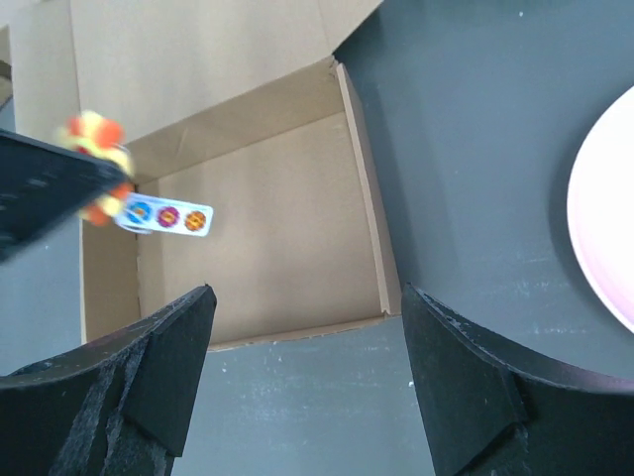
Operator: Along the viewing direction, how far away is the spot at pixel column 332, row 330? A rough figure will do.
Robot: The distance between the lens and the spot at pixel column 332, row 330 is 29 centimeters.
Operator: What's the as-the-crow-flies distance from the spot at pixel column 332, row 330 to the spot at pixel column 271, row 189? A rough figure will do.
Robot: As the crow flies, the spot at pixel column 332, row 330 to the spot at pixel column 271, row 189 is 14 centimeters.
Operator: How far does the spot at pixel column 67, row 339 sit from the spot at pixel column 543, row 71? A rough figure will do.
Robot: Between the spot at pixel column 543, row 71 and the spot at pixel column 67, row 339, the distance is 51 centimeters.
